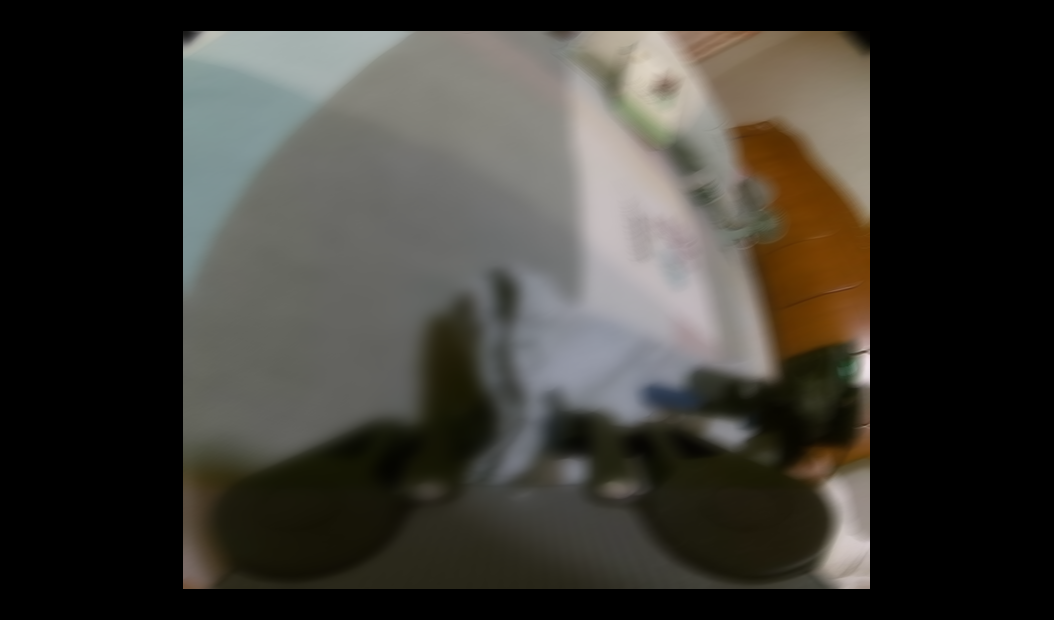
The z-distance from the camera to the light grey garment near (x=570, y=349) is 20 cm.
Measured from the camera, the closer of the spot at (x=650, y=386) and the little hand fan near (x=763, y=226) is the spot at (x=650, y=386).
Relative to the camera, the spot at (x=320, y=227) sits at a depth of 13 cm.
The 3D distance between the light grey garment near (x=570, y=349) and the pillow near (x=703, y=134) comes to 83 cm.
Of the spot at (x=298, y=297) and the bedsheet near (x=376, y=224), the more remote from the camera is the bedsheet near (x=376, y=224).
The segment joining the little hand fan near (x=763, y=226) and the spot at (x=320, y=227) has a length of 100 cm.
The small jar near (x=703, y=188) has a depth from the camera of 66 cm.
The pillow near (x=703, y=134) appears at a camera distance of 66 cm.
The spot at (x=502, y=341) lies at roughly 11 cm from the camera.
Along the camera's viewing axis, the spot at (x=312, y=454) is 6 cm out.
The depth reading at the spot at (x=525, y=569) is 4 cm.
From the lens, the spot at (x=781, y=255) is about 98 cm away.
